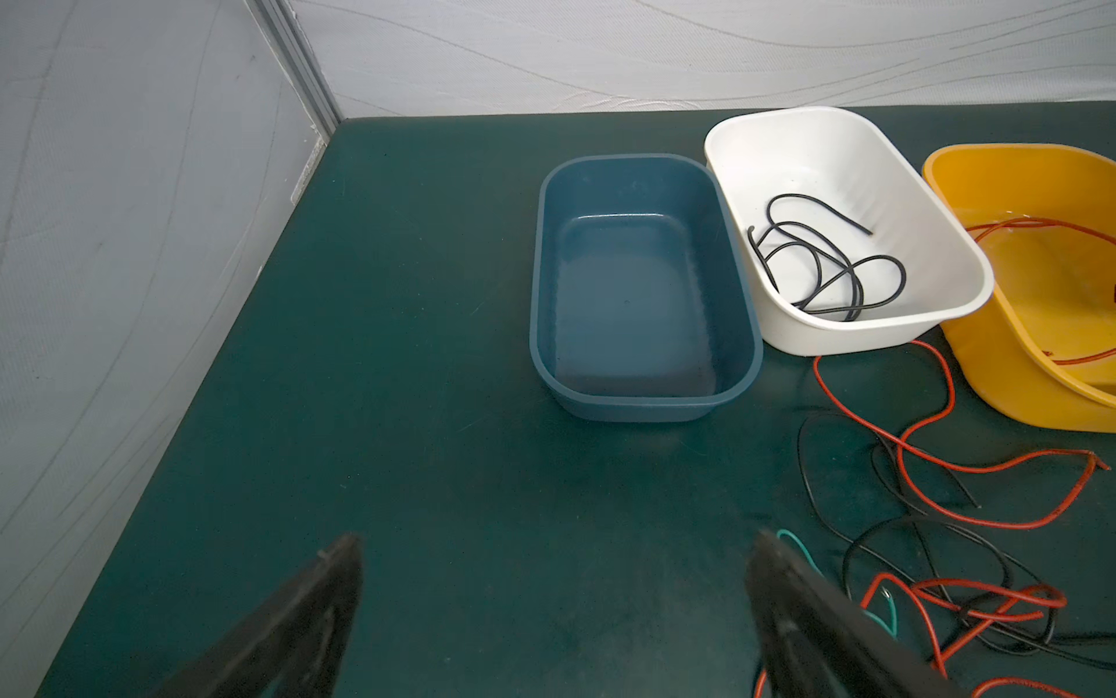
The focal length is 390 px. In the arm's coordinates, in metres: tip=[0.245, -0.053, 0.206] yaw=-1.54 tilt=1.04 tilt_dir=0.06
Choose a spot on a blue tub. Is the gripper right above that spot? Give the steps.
Blue tub: pixel (640, 159)
Going straight down, the gripper lands at: (564, 591)
Offset right in the picture ≈ 0.086 m
Offset up in the picture ≈ 0.332 m
Picture right, in the arm's axes = (cos(yaw), sin(yaw)) = (cos(-1.54), sin(-1.54)) = (0.031, -1.000)
Picture up, in the arm's axes = (-sin(yaw), cos(yaw)) = (1.000, 0.031)
Move = offset right * picture right + offset up * picture up = 0.086 * (0.031, -1.000) + 0.332 * (1.000, 0.031) = (0.335, -0.076) m
Target = tip + move = (0.245, -0.053) + (0.335, -0.076) = (0.580, -0.129) m
Length of the move = sqrt(0.335^2 + (-0.076)^2) = 0.344 m
Lined up (within 0.02 m)? 0.344 >= 0.02, so no
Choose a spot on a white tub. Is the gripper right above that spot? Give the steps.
White tub: pixel (846, 338)
Going straight down, the gripper lands at: (564, 591)
Offset right in the picture ≈ 0.218 m
Offset up in the picture ≈ 0.147 m
Picture right, in the arm's axes = (cos(yaw), sin(yaw)) = (cos(-1.54), sin(-1.54)) = (0.031, -1.000)
Picture up, in the arm's axes = (-sin(yaw), cos(yaw)) = (1.000, 0.031)
Move = offset right * picture right + offset up * picture up = 0.218 * (0.031, -1.000) + 0.147 * (1.000, 0.031) = (0.154, -0.213) m
Target = tip + move = (0.245, -0.053) + (0.154, -0.213) = (0.399, -0.266) m
Length of the move = sqrt(0.154^2 + (-0.213)^2) = 0.263 m
Lined up (within 0.02 m)? 0.263 >= 0.02, so no
